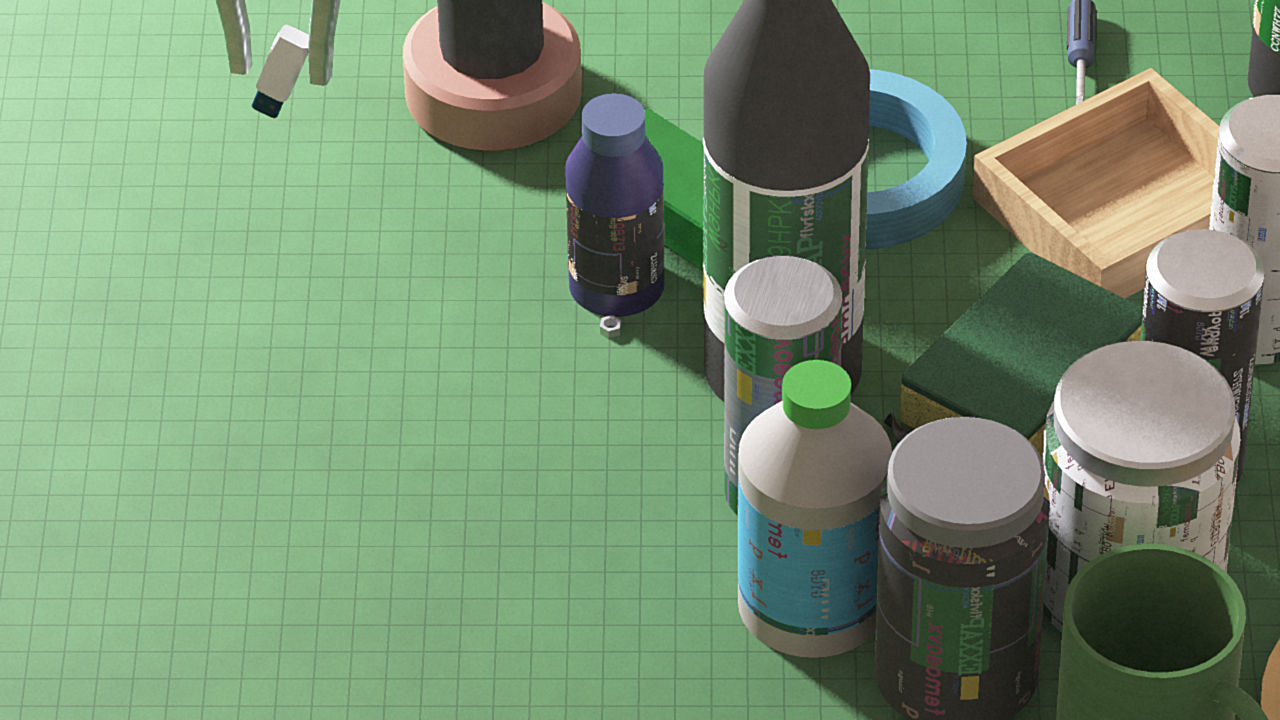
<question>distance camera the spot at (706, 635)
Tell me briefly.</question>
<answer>Depth: 2.3 m.</answer>
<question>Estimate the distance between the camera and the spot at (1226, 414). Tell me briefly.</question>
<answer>The spot at (1226, 414) sits about 2.2 m away.</answer>
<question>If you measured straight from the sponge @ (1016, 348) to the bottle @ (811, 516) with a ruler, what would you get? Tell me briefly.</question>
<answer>Estimated: 0.2 m.</answer>
